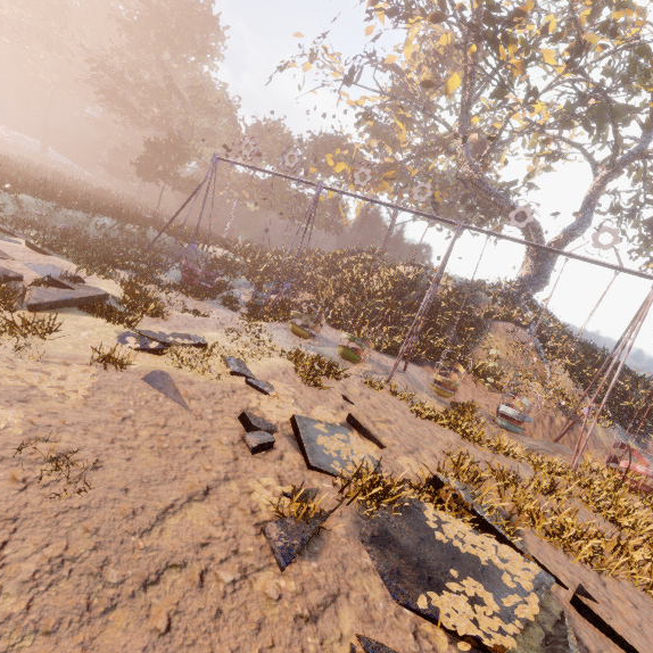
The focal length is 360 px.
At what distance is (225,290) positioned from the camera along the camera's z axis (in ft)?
64.4

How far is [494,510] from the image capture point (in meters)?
6.51

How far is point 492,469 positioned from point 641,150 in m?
27.0

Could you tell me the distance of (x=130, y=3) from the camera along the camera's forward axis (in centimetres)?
5653

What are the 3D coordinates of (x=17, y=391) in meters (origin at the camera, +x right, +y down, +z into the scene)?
(-4.38, 0.93, 4.99)

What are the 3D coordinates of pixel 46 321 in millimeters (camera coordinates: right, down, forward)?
(-6433, -106, 8133)

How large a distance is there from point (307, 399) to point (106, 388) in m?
4.46

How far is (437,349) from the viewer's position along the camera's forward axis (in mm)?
18670

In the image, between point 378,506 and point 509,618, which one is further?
point 378,506

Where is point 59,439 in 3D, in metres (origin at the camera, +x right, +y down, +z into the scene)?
(-3.35, 1.43, 4.42)

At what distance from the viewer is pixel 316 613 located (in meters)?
3.76

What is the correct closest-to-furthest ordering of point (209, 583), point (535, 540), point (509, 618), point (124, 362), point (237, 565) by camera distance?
point (209, 583)
point (237, 565)
point (509, 618)
point (535, 540)
point (124, 362)

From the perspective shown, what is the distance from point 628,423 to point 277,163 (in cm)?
4896

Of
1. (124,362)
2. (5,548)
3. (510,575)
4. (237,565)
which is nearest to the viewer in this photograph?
(5,548)

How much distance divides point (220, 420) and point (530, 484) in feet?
23.3

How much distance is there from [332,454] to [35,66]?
8176 centimetres

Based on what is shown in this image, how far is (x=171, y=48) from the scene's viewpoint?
4642 centimetres

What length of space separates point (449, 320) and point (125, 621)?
62.5ft

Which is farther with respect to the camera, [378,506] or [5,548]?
[378,506]

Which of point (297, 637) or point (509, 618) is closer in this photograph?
point (297, 637)

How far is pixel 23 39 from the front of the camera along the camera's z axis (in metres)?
47.9

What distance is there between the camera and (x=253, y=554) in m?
4.17

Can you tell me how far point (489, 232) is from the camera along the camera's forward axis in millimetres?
12957
